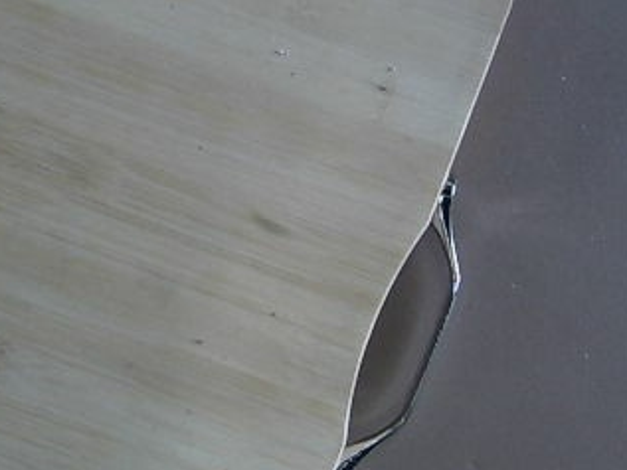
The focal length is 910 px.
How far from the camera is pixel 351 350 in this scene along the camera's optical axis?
314mm

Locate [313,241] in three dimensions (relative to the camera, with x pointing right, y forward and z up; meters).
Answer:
(0.000, 0.309, -0.002)

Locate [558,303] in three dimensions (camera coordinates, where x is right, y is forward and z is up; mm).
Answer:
(85, 324, -24)

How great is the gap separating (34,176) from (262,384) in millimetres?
105

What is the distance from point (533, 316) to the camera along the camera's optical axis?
1.065ft

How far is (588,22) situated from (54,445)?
0.234 metres

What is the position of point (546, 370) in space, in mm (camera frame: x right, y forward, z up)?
(81, 327, -47)

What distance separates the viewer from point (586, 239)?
32.1cm

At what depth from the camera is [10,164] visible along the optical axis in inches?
12.04

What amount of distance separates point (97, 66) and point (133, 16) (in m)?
0.020

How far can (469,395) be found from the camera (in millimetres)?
328

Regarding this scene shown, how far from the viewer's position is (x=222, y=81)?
30.4 cm

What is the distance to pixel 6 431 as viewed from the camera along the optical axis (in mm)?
316

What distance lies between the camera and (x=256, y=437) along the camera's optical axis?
317 millimetres

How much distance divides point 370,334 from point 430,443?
4.6cm

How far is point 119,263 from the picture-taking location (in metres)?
0.309

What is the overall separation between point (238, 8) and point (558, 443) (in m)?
0.188

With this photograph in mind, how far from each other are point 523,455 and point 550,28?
0.149 metres
